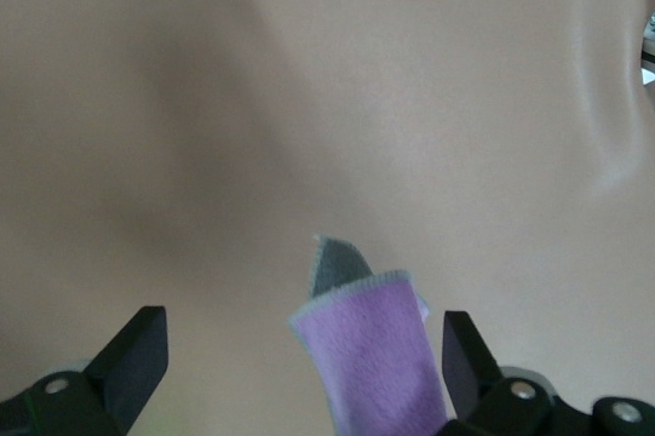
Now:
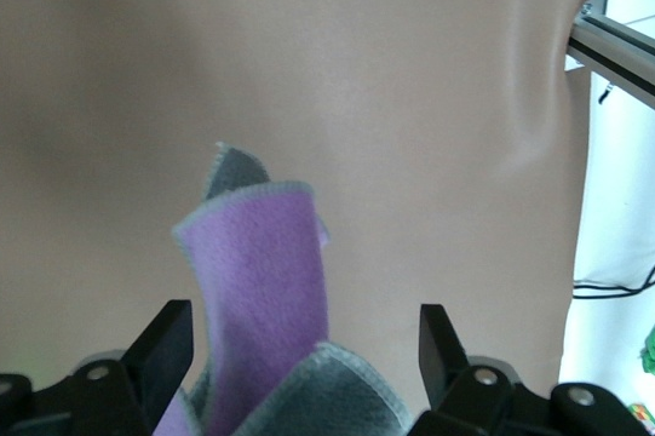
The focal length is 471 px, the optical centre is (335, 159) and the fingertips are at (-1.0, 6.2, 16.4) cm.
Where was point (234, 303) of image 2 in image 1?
[355, 391]
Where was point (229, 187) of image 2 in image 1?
[333, 280]
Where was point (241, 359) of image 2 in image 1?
out of view
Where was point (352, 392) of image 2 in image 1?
out of view
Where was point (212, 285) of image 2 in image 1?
[331, 373]
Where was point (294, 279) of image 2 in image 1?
[407, 365]
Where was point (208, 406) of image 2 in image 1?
out of view
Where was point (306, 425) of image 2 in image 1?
out of view
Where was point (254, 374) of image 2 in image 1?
out of view
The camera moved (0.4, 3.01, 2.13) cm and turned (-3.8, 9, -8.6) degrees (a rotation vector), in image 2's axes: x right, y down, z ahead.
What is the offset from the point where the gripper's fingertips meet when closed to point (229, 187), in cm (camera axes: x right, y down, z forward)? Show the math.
In image 1: (333, 280)
Lens distortion: small
With the camera's turn undone = (333, 280) rotated by (3.8, -9, 8.6) degrees = (243, 242)
Parallax in y = 242 - 187 = 55 px
Pixels from centre = 242 - 159 = 83 px
Depth = (focal length × move down - pixels from centre × move ahead) / parallax = (471 × 3.01 - 83 × 2.13) / 55 = (1417.71 - 176.79) / 55 = 1240.92 / 55 = 22.6 cm
Right of the camera = (x - centre x) × depth / focal length = (229 - 335) × 22.6 / 471 = -5.1 cm
Down from the camera = (y - centre y) × depth / focal length = (187 - 159) × 22.6 / 471 = 1.3 cm
From the fingertips = (right, down, depth) - fingertips = (-5.1, 1.3, 22.6) - (-1.0, 6.2, 16.4) = (-4.1, -4.9, 6.2) cm
Would closing now pinch that exact spot? no
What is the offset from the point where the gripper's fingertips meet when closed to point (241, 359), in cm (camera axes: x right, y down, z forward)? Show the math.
In image 1: out of view, so can't triangulate
Estimated depth ≈ 19.1 cm
Right of the camera = (x - centre x) × depth / focal length = (241 - 335) × 19.1 / 471 = -3.8 cm
Down from the camera = (y - centre y) × depth / focal length = (359 - 159) × 19.1 / 471 = 8.1 cm
From the fingertips = (right, down, depth) - fingertips = (-3.8, 8.1, 19.1) - (-1.0, 6.2, 16.4) = (-2.8, 1.9, 2.7) cm
Would closing now pinch that exact spot? no
